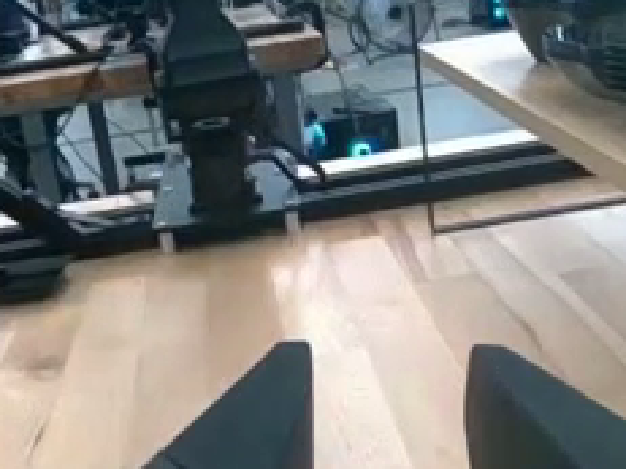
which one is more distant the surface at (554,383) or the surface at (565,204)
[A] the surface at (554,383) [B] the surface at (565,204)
B
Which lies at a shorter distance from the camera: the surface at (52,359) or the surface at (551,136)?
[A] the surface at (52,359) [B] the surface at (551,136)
B
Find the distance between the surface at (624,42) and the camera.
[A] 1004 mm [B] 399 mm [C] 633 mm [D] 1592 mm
B
